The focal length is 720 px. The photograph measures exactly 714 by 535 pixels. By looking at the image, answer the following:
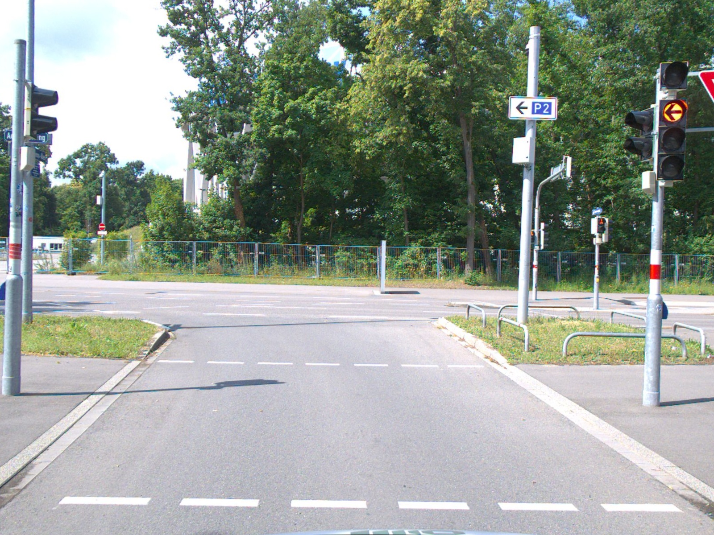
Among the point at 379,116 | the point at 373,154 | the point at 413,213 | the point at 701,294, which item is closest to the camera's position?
the point at 701,294

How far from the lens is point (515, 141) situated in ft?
143

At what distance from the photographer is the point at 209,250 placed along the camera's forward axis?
4300 centimetres

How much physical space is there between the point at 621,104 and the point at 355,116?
1599 cm

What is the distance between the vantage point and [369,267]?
43.0 m

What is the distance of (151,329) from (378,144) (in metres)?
31.8

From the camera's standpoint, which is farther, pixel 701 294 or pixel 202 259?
pixel 202 259

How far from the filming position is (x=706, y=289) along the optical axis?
38718 millimetres

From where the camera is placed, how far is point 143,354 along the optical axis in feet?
35.0

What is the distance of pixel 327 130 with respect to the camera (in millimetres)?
44453

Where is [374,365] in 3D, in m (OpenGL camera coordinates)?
(0.25, -1.35, -10.35)

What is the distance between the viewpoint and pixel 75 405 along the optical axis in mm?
7228

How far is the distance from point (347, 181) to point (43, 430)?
36.3 m

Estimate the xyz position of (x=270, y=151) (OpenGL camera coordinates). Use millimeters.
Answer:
(-5489, 7013, -45871)

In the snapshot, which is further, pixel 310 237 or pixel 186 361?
pixel 310 237

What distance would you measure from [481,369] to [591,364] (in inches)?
65.7

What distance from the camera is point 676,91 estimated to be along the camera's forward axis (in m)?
7.41

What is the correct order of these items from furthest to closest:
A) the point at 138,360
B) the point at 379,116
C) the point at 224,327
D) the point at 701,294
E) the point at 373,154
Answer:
the point at 373,154 > the point at 379,116 > the point at 701,294 > the point at 224,327 > the point at 138,360

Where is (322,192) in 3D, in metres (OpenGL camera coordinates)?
(-2.22, 4.69, -47.15)

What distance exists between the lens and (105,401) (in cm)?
754

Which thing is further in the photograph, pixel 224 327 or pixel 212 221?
pixel 212 221

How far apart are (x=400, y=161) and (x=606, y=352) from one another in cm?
3260

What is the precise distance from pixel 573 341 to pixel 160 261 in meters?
33.7
